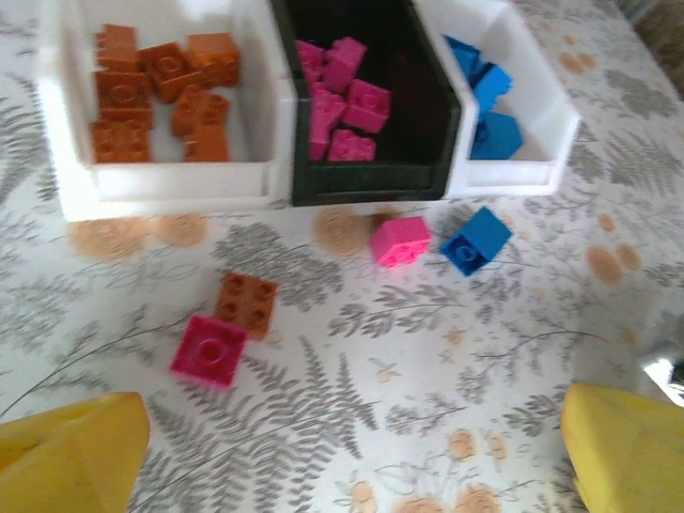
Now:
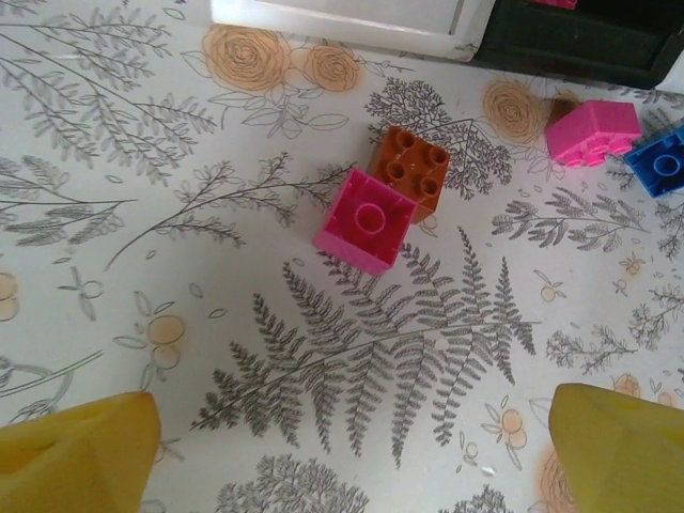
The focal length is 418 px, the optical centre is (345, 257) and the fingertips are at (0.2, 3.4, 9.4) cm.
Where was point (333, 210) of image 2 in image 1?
[178, 351]
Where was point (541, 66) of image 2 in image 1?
[349, 200]
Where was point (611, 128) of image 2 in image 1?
[405, 240]
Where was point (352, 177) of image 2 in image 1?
[192, 322]
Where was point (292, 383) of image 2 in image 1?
[161, 500]
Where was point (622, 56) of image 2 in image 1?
[407, 183]
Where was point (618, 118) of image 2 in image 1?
[410, 230]
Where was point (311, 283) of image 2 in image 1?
[173, 410]
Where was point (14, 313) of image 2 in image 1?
out of view
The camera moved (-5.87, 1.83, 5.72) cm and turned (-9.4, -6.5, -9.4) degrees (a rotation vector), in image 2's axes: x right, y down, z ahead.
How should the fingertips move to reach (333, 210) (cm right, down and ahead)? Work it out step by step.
Same point in image 1: (178, 351)
Lens distortion: small
Without the rotation = (178, 351) rotated by (9.4, 6.5, 9.4) degrees = (226, 256)
Shift in x = 226 - 333 = -107 px
Pixels from centre = 226 - 345 = -119 px
Depth = (focal length · move right - pixels from centre · move ahead) / shift = (418 · (-5.87) - (-119) · 5.72) / (-107) = (-2453.66 - (-680.68)) / (-107) = -1772.98 / (-107) = 16.6 cm
Right of the camera = (x - centre x) · depth / focal length = (333 - 345) · 16.6 / 418 = -0.5 cm
Down from the camera = (y - centre y) · depth / focal length = (210 - 257) · 16.6 / 418 = -1.9 cm
From the fingertips = (right, down, depth) - fingertips = (-0.5, -1.9, 16.6) - (0.2, 3.4, 9.4) = (-0.7, -5.3, 7.2) cm
Would closing now pinch that exact spot? no
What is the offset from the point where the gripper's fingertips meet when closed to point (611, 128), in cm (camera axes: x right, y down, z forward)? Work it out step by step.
Same point in image 1: (405, 240)
Lens distortion: small
Without the rotation = (405, 240) rotated by (9.4, 6.5, 9.4) degrees = (464, 184)
Shift in x = 464 - 611 = -147 px
Pixels from centre = 464 - 345 = 119 px
Depth = (focal length · move right - pixels from centre · move ahead) / shift = (418 · (-5.87) - 119 · 5.72) / (-147) = (-2453.66 - 680.68) / (-147) = -3134.34 / (-147) = 21.3 cm
Right of the camera ≈ 13.8 cm
Down from the camera ≈ -6.6 cm
From the fingertips = (right, down, depth) - fingertips = (13.8, -6.6, 21.3) - (0.2, 3.4, 9.4) = (13.6, -10.0, 11.9) cm
Would closing now pinch that exact spot? no
